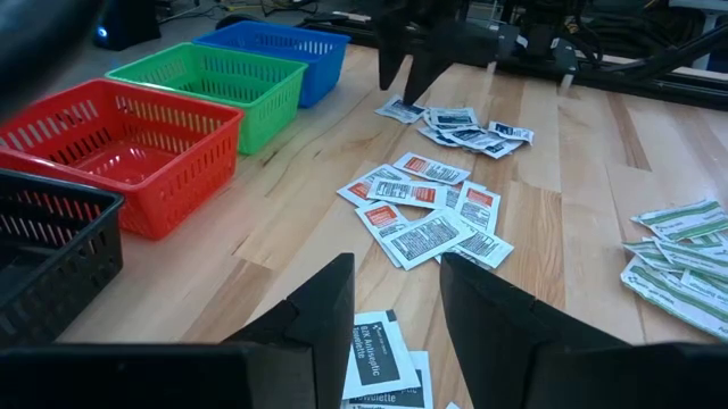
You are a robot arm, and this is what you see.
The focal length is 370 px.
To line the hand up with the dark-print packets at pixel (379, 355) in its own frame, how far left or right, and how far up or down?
left 0.3 cm and down 8.5 cm
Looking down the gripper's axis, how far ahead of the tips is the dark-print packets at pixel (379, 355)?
6.1 cm
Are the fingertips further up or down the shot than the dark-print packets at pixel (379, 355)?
up
